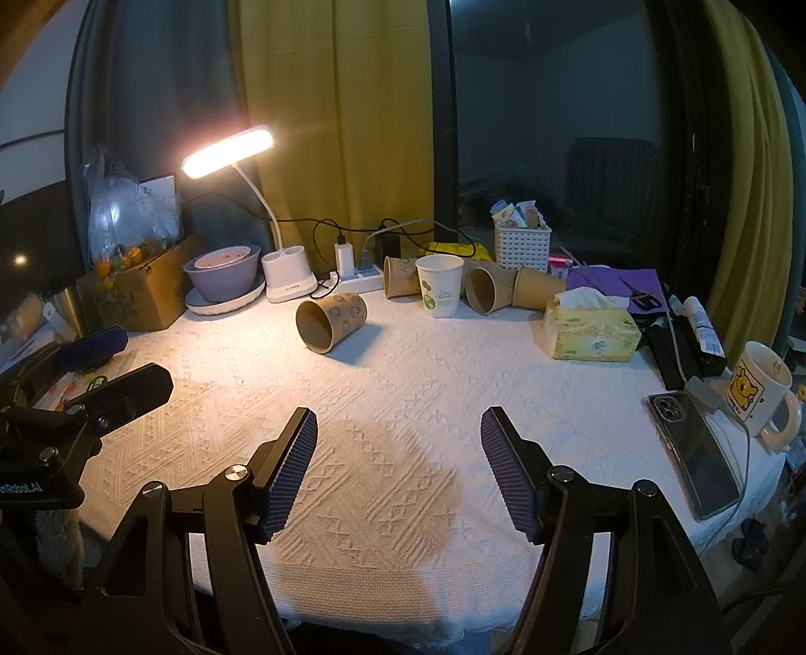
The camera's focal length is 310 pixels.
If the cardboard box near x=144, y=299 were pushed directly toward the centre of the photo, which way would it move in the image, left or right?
Right.
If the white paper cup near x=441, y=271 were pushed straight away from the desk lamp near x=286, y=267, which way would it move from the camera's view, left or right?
Right.
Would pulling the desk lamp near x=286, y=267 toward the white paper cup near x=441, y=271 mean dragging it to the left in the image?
No.
